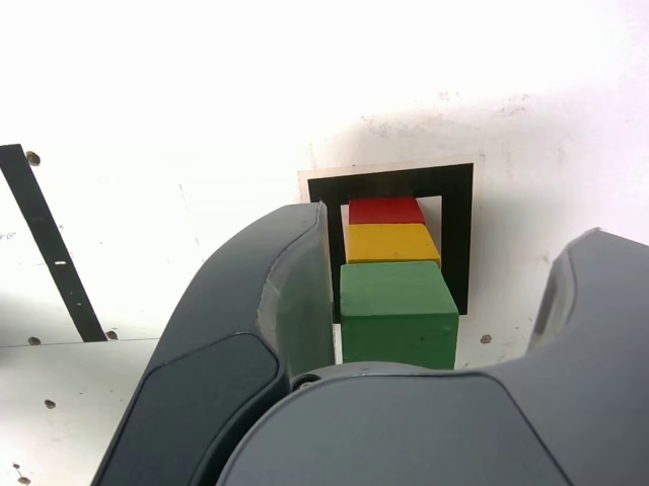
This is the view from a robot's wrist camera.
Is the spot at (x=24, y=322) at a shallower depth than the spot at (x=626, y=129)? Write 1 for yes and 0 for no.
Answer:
0
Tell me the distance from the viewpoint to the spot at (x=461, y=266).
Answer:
roughly 10.1 inches
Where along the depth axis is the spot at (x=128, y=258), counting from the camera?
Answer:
roughly 10.6 inches
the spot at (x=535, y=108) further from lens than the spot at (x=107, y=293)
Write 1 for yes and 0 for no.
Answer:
0
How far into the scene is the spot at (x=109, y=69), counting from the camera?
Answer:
roughly 8.6 inches
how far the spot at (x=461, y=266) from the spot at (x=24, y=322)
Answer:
roughly 12.7 inches
